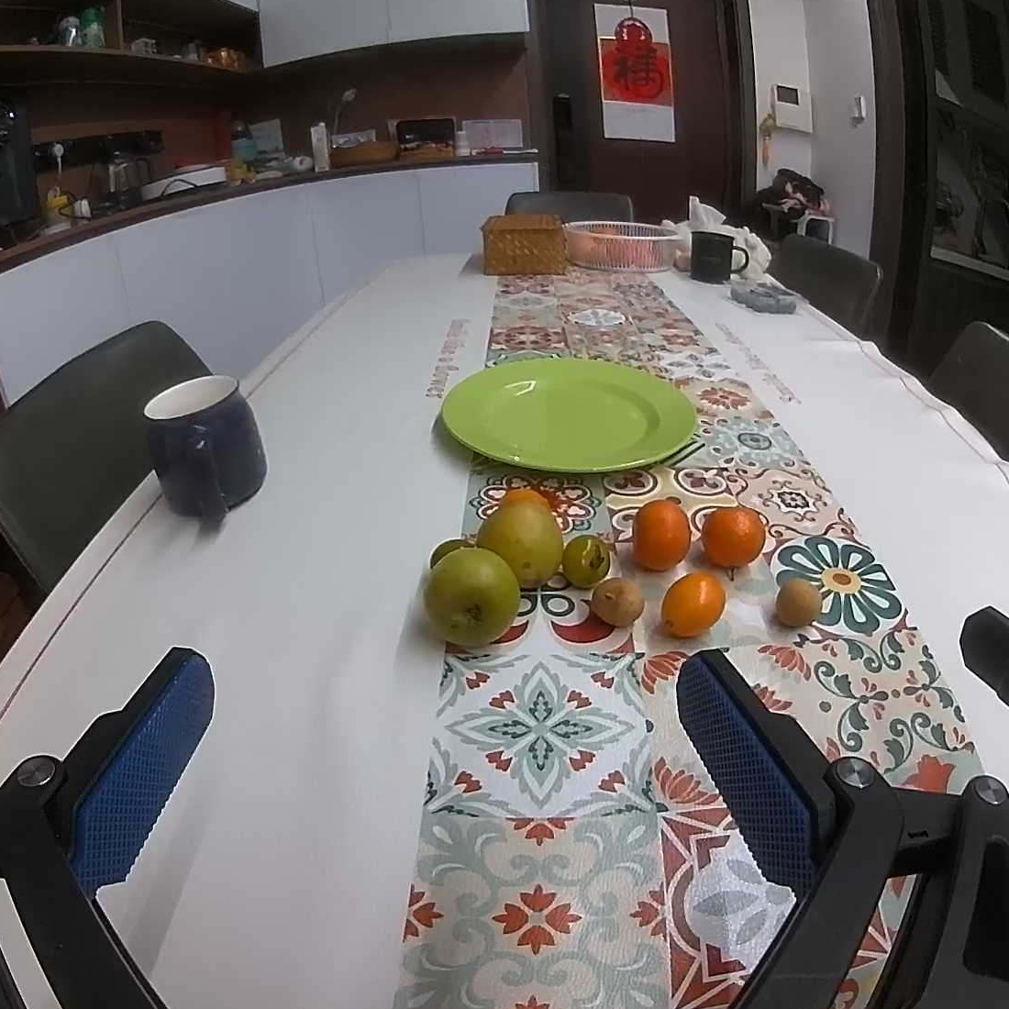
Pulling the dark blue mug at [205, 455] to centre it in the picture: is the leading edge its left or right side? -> Right.
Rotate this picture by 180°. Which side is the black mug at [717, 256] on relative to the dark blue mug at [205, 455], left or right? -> Left.
